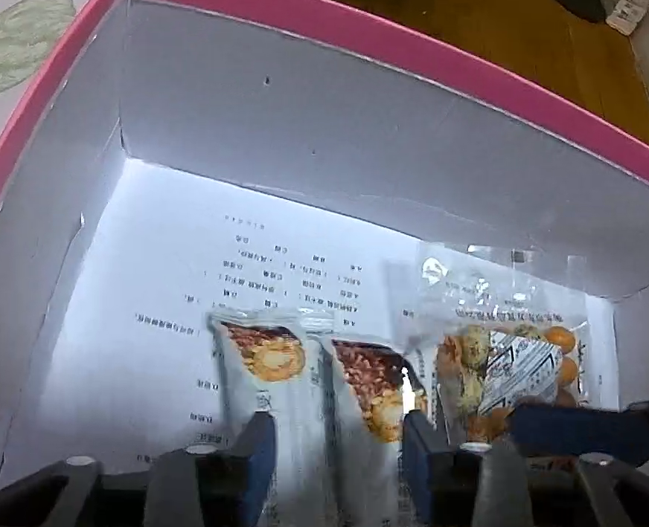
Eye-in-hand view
Operator: How much more remote from the camera is point 373,259 than the pink-rimmed white box seen at 27,133?
a) 131 millimeters
b) 278 millimeters
c) 590 millimeters
Robot: a)
Operator: Let me know the depth of point 376,102.
a) 192 millimeters
b) 313 millimeters
c) 118 millimeters
Robot: a)
Operator: depth check: point 0,424 vs point 133,235, which is farther
a) point 133,235
b) point 0,424
Robot: a)
Operator: Answer this for the image: point 102,435 closer to the camera than point 248,464?
a) No
b) Yes
Robot: a)
